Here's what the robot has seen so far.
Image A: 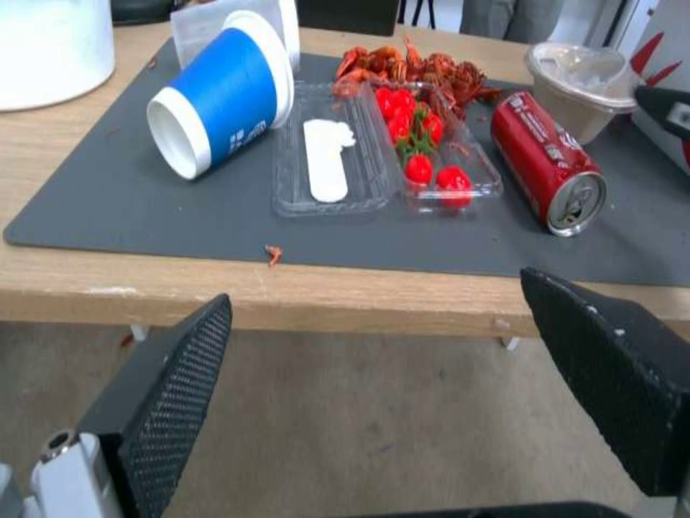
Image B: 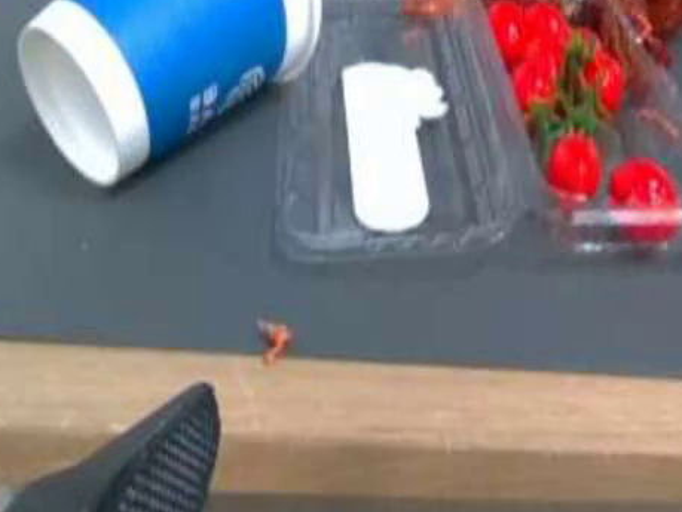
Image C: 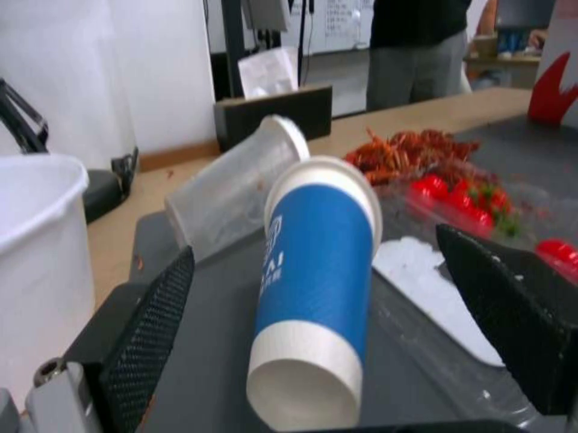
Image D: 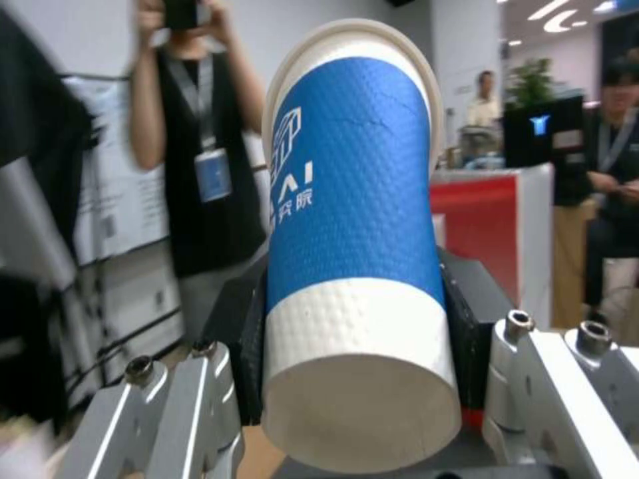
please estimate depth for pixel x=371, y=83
About 11.1 cm
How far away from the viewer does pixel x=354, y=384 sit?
About 8.2 cm
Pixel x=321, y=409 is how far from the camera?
About 9.0 cm
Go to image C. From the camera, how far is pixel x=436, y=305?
About 22.9 cm
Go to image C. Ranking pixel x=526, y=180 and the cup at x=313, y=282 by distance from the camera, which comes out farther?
Pixel x=526, y=180
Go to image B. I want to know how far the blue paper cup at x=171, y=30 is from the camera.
About 32.4 cm
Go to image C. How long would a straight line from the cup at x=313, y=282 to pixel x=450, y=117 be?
About 67.1 cm
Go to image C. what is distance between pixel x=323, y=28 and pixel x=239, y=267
About 266.3 cm
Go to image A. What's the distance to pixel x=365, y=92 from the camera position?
About 40.4 cm
